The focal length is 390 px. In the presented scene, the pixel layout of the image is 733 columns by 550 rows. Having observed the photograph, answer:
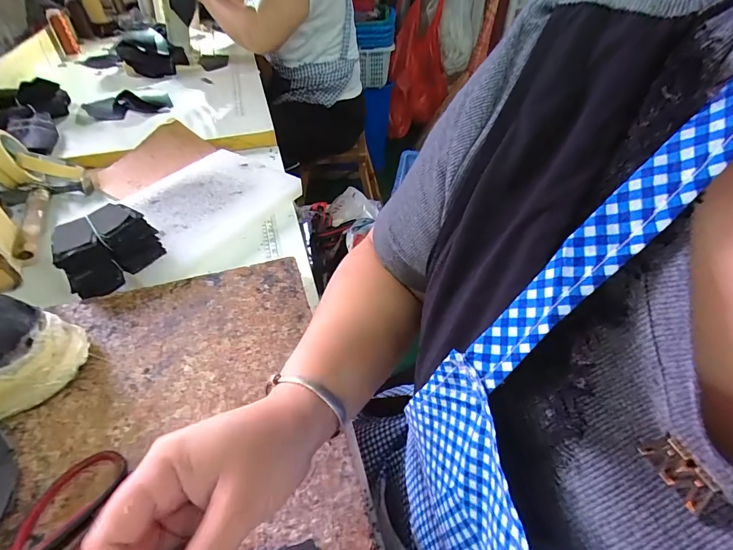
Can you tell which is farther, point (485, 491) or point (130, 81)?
point (130, 81)

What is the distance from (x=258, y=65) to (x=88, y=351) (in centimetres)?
94.3

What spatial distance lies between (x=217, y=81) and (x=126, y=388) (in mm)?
836

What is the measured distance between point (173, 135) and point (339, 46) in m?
0.590

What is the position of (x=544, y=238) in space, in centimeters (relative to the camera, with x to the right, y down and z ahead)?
(7.8, -1.6, 16.8)

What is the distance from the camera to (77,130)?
2.542 ft

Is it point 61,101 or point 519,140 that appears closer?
point 519,140

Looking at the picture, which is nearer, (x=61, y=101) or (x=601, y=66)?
(x=601, y=66)

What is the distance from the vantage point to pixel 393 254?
1.056 ft

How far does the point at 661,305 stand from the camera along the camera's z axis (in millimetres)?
141

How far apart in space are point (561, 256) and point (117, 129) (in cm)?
86.9

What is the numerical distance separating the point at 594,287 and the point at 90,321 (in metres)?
0.493

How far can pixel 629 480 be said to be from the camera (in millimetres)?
142

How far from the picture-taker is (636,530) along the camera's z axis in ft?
0.438

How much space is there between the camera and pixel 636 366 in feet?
0.490

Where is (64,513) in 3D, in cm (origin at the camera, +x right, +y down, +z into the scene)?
(-23.9, 18.9, 30.5)

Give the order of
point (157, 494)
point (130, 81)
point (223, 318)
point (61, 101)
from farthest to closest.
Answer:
1. point (130, 81)
2. point (61, 101)
3. point (223, 318)
4. point (157, 494)

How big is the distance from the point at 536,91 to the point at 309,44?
103.3 cm

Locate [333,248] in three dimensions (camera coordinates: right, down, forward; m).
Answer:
(-0.080, -0.063, 0.929)

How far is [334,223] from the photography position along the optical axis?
1005mm

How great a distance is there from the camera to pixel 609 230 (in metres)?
0.151

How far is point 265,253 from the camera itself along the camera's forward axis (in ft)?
1.858

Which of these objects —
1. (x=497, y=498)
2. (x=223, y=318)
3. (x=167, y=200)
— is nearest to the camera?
(x=497, y=498)
